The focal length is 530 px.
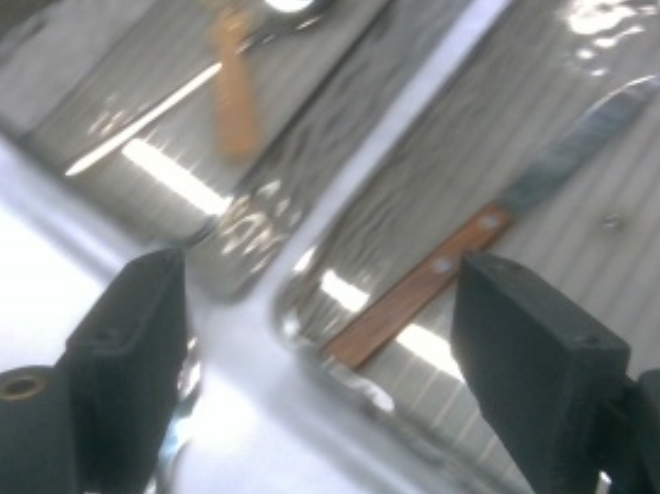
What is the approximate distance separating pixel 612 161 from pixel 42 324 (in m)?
0.267

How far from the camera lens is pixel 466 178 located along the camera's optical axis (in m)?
0.249

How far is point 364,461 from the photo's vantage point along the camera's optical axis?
206 millimetres

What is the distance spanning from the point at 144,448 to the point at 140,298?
0.022 metres

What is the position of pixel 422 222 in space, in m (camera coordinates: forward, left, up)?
(0.241, -0.040, 0.011)

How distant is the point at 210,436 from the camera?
20.9 cm

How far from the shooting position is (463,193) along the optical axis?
0.246m

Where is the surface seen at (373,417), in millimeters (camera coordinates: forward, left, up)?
(211, -17, -67)

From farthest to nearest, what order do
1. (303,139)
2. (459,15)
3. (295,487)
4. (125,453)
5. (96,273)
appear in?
(459,15) > (303,139) > (96,273) > (295,487) > (125,453)

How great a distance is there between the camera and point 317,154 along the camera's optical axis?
25.4 cm

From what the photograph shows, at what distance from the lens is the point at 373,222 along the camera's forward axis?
0.242 meters

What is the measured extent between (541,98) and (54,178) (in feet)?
0.791

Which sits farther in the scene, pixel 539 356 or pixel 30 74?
pixel 30 74

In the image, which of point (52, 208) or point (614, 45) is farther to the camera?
point (614, 45)

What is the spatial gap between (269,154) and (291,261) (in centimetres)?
5.5

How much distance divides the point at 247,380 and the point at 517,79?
0.193 m

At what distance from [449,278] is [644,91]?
137 mm

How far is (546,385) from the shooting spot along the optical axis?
0.076 meters

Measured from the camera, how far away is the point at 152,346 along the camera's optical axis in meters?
0.075

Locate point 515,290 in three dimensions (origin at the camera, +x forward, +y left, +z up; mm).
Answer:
(87, -29, -7)

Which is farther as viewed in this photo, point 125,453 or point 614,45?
point 614,45

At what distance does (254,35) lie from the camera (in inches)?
11.07

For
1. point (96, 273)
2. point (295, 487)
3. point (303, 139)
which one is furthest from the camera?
point (303, 139)
